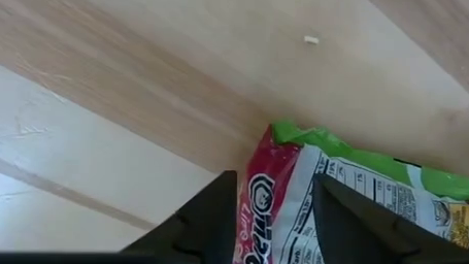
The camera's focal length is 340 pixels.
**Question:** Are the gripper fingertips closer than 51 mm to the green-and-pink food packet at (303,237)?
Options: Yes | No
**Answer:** Yes

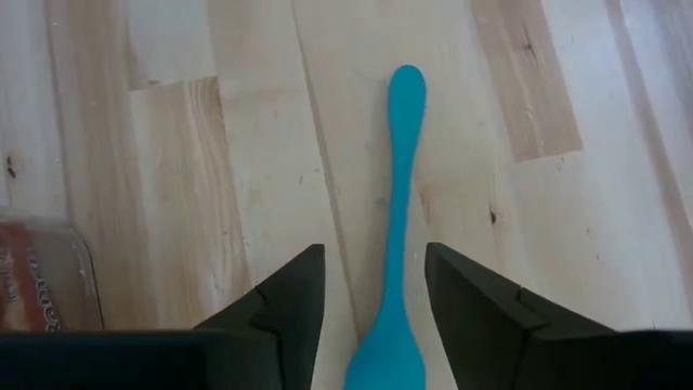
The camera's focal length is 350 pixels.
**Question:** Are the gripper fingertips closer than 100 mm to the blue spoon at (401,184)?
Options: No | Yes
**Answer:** Yes

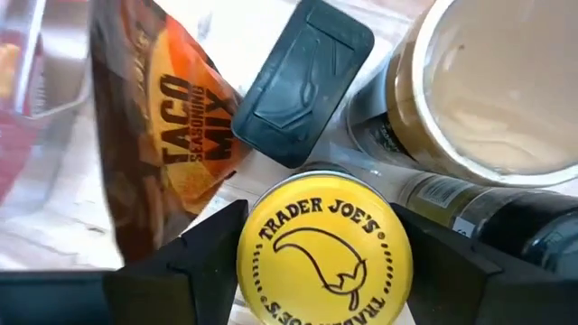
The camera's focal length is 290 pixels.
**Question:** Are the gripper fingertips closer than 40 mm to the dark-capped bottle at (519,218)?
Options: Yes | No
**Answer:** No

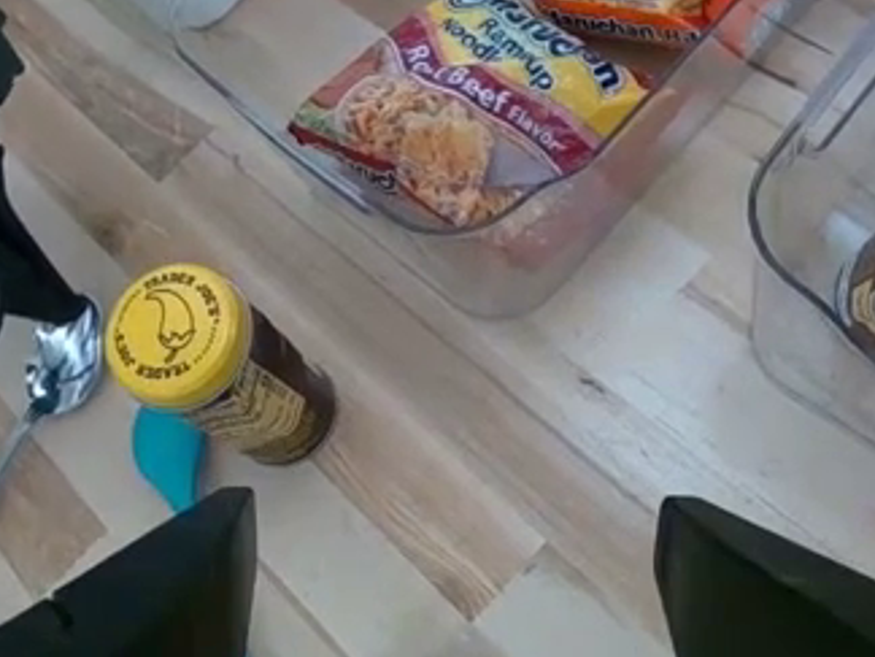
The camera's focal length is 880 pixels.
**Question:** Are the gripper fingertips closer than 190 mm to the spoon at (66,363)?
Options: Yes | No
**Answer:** No

